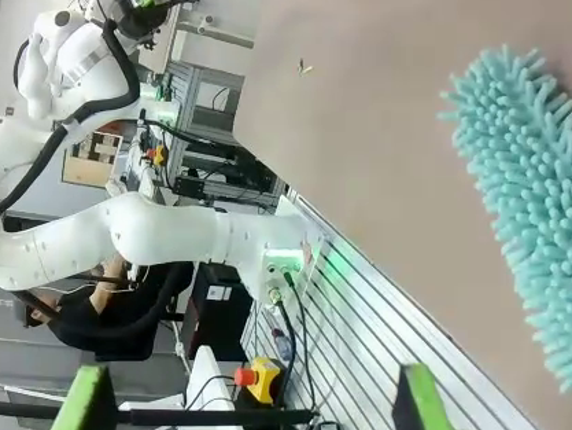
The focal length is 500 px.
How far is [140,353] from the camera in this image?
2.824 metres

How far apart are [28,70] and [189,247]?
1498 mm

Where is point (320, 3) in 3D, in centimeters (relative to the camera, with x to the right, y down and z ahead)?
(6.4, -36.1, 79.8)

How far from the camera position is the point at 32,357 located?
3651 millimetres

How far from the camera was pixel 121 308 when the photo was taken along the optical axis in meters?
2.678

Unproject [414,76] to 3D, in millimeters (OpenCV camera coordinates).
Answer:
(152, -162, 554)

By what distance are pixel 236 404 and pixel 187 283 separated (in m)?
1.904

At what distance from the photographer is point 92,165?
3.050 meters

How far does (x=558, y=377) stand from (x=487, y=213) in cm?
16.9

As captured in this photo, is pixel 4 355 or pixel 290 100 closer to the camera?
pixel 290 100

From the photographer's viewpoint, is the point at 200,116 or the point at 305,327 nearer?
the point at 305,327

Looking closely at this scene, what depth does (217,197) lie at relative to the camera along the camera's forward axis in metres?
2.503

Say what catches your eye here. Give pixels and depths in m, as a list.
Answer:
- duster [560,228]: 0.317 m

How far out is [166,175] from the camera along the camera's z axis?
2.327 m

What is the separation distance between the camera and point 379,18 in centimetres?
63.4

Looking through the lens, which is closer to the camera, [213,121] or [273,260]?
[273,260]

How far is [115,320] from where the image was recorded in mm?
2671

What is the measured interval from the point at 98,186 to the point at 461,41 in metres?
3.008
